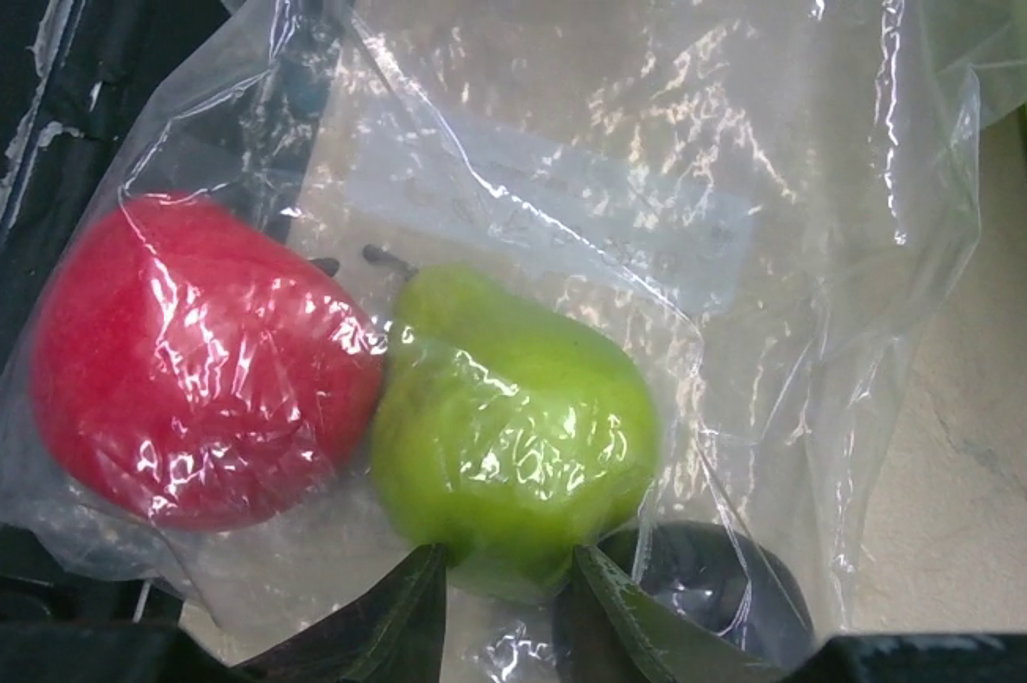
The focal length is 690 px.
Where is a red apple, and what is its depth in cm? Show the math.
Pixel: (208, 361)
Edges: (51, 283), (341, 464)
Apparent size = √((341 − 51)² + (464 − 283)²) = 342 px
Real size ≈ 6.9 cm
Depth = focal length × real size ÷ apparent size = 690 × 6.9 ÷ 342 = 13.9 cm
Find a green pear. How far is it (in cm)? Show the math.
Pixel: (519, 420)
Edges: (388, 387), (635, 510)
Apparent size = √((635 − 388)² + (510 − 387)²) = 276 px
Real size ≈ 6.1 cm
Depth = focal length × real size ÷ apparent size = 690 × 6.1 ÷ 276 = 15.2 cm
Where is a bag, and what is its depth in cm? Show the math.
Pixel: (662, 180)
Edges: (176, 72), (890, 429)
Apparent size = √((890 − 176)² + (429 − 72)²) = 798 px
Real size ≈ 24.9 cm
Depth = focal length × real size ÷ apparent size = 690 × 24.9 ÷ 798 = 21.5 cm
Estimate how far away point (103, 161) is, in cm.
20.0
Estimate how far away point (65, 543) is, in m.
0.189
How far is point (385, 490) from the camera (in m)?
0.150
